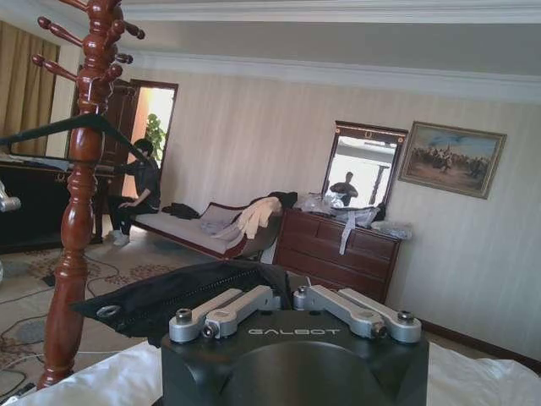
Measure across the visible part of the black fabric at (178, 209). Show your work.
Actual size ≈ 46.9 cm
Edges: (166, 207), (199, 215)
Apparent size = √((199 − 166)² + (215 − 207)²) = 34 px
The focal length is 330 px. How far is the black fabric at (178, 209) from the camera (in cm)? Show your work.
Distance = focal length × actual size ÷ apparent size = 330 × 46.9 ÷ 34 = 455.2 cm
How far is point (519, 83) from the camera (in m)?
2.98
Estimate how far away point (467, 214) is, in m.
3.16
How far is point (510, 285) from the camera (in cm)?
302.0
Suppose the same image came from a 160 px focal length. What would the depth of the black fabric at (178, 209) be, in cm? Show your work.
Distance = focal length × actual size ÷ apparent size = 160 × 46.9 ÷ 34 = 220.7 cm
